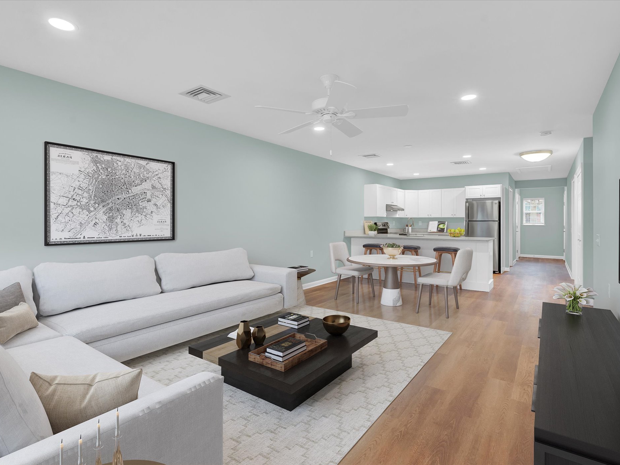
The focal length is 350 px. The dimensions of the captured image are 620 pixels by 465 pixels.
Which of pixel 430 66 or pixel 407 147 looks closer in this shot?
pixel 430 66

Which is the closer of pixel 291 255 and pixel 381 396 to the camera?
pixel 381 396

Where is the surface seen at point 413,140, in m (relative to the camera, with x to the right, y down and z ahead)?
(1.53, -1.36, 5.24)

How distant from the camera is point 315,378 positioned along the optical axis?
6.86 ft

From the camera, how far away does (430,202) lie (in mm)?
9288

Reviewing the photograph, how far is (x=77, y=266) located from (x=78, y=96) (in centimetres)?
158

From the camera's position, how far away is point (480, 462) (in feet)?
5.92

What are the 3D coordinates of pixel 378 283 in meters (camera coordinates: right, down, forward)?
(1.31, 0.97, 6.76)

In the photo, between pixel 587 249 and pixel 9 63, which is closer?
pixel 9 63

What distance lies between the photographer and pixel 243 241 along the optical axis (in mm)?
4958

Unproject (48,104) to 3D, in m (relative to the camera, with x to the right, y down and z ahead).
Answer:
(-2.29, -1.12, 3.05)

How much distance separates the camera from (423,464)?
1790 mm

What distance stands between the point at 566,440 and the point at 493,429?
114cm

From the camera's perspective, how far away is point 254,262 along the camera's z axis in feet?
16.9

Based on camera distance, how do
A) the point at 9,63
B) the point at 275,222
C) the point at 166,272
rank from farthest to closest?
1. the point at 275,222
2. the point at 166,272
3. the point at 9,63

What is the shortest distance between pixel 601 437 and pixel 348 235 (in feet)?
20.4

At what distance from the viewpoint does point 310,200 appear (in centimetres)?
628

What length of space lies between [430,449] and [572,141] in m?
5.29

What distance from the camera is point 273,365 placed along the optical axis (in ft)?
7.16

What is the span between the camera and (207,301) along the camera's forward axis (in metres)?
3.31

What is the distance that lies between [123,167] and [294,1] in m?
2.51

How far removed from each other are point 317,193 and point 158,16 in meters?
4.54

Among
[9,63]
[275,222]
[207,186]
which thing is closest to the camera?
[9,63]
